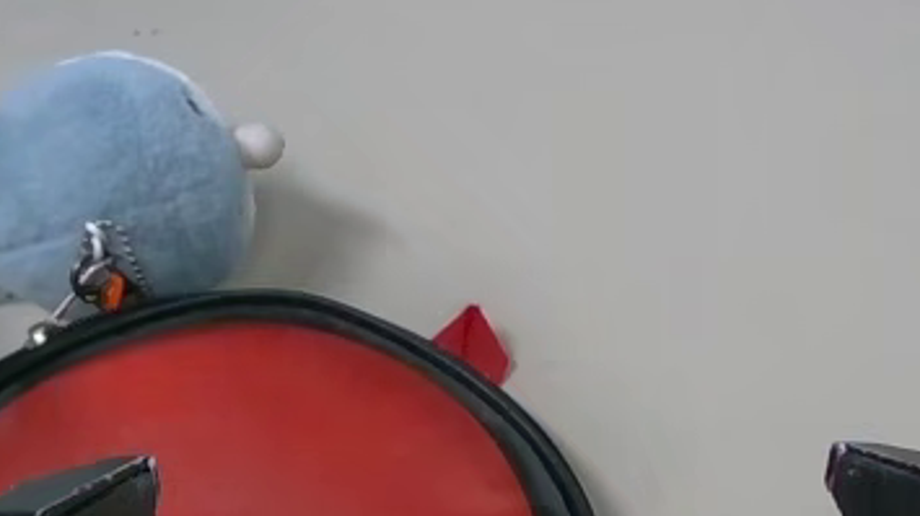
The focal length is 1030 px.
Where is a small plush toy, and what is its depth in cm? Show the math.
Pixel: (112, 146)
Edges: (39, 302), (180, 72)
Apparent size = √((180 - 39)² + (302 - 72)²) = 270 px
Physical size ≈ 7.2 cm
Distance = focal length × physical size / apparent size = 1030 × 7.2 / 270 = 27.5 cm
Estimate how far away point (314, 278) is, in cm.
30.6
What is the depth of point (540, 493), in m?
0.238
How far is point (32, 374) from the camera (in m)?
0.263
